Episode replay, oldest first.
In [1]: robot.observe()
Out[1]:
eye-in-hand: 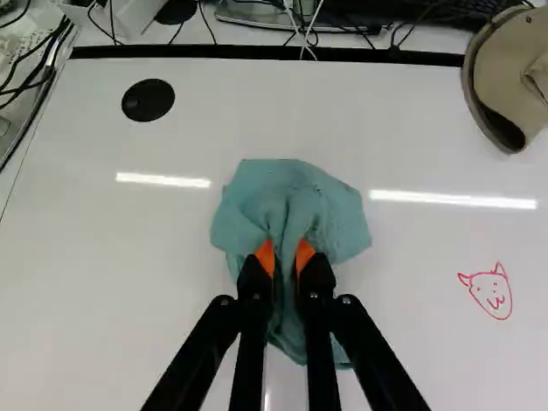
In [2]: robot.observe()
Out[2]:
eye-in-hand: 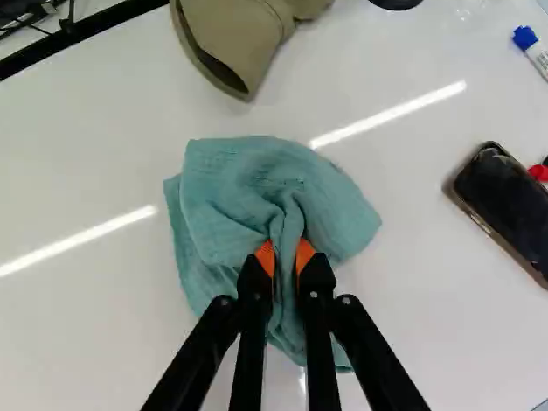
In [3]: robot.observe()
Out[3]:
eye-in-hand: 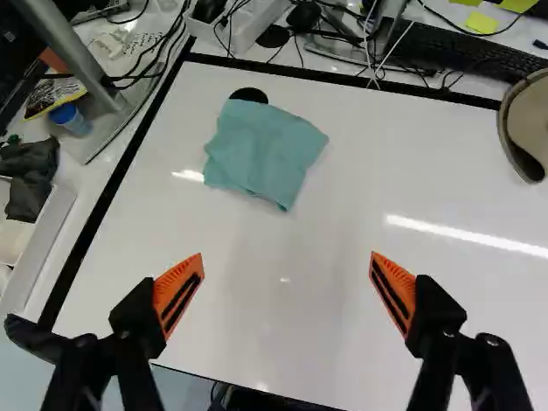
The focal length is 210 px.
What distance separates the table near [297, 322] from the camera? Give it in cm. 30.9 centimetres.
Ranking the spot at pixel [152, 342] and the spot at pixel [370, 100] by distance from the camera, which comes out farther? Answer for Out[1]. The spot at pixel [370, 100].
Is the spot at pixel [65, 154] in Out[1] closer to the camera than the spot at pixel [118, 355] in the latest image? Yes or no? No.
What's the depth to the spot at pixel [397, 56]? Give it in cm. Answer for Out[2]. 24.8 centimetres.
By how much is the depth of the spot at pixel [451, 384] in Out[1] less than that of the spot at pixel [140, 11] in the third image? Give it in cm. 43.0 centimetres.
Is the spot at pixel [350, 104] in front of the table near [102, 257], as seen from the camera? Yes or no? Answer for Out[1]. No.
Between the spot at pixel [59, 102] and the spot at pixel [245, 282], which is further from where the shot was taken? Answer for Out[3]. The spot at pixel [59, 102].
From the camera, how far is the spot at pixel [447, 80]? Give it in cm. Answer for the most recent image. 46.7 centimetres.
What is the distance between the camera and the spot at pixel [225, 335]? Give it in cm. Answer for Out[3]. 30.7 centimetres.
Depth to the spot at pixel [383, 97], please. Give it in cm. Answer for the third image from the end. 34.9 centimetres.
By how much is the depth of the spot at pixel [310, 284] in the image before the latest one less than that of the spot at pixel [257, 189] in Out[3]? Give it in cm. 24.8 centimetres.
